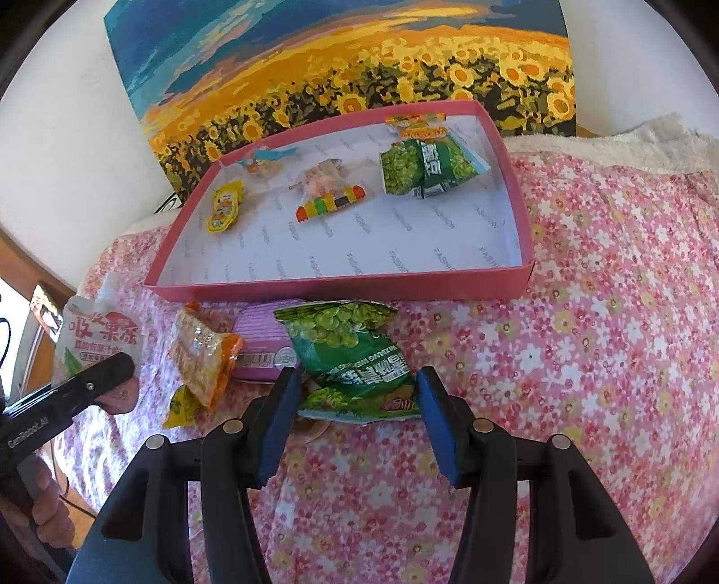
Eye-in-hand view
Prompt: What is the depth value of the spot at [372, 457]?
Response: 11.5 centimetres

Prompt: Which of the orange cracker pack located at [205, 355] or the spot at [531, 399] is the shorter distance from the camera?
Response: the spot at [531, 399]

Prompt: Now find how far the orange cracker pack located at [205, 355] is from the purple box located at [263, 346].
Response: 3.4 centimetres

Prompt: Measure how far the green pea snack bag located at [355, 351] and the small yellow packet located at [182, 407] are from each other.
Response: 12.1 centimetres

